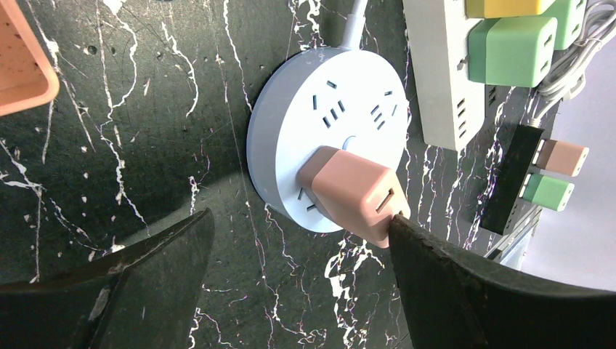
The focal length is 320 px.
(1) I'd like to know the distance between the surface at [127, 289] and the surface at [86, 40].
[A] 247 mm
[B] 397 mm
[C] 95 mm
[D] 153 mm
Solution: [C]
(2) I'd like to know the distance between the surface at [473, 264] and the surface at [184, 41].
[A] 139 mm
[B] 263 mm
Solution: [A]
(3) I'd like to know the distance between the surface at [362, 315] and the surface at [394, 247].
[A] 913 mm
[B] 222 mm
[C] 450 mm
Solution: [B]
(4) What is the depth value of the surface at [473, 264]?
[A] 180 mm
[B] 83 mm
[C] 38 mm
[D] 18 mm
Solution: [B]
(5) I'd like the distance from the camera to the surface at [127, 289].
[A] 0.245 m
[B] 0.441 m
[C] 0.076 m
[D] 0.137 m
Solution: [C]
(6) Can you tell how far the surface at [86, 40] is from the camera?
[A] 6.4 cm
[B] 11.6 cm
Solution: [B]
